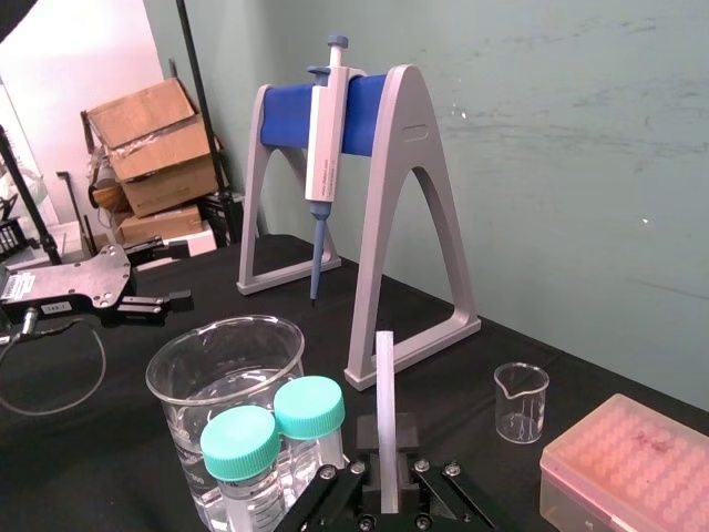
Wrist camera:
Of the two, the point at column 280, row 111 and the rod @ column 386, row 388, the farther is the point at column 280, row 111.
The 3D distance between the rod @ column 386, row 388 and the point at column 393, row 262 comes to 93.3 cm.
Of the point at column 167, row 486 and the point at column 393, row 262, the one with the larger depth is the point at column 393, row 262.
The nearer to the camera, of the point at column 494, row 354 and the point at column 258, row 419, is the point at column 258, row 419.
